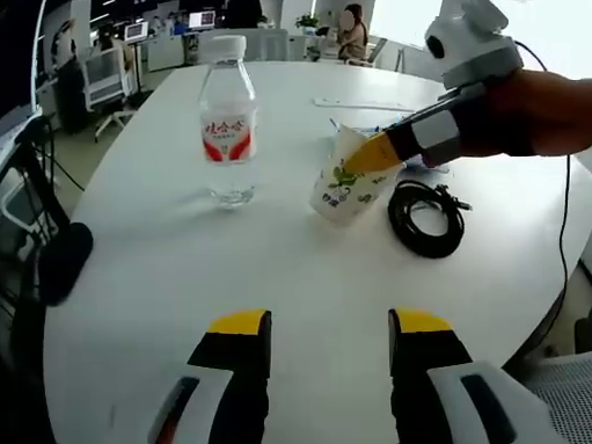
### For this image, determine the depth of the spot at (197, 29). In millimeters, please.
2267 mm.

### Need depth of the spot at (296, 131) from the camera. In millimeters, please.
406 mm.

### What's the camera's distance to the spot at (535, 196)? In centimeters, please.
33.8 cm.

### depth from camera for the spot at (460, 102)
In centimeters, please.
12.4 cm.

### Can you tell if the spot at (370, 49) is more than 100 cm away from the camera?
Yep.

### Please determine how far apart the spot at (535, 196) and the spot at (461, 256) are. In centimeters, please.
35.9 cm.

